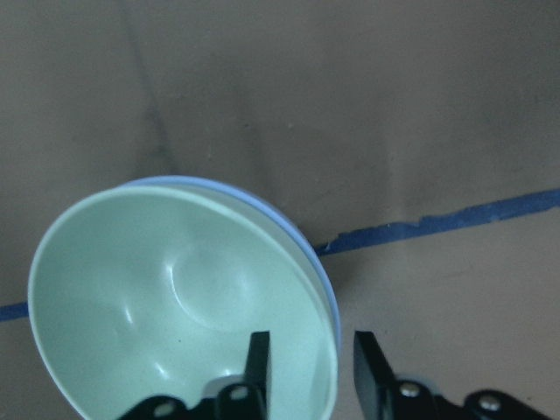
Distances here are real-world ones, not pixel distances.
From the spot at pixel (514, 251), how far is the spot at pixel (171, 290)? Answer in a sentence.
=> The distance separating the spot at pixel (514, 251) and the spot at pixel (171, 290) is roughly 179 mm.
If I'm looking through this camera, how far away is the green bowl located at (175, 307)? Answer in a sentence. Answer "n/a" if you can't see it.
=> Along the camera's viewing axis, the green bowl located at (175, 307) is 224 mm out.
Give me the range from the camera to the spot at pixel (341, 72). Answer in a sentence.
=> The z-distance from the camera to the spot at pixel (341, 72) is 196 mm.
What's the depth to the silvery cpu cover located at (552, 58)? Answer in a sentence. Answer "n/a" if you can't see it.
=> n/a
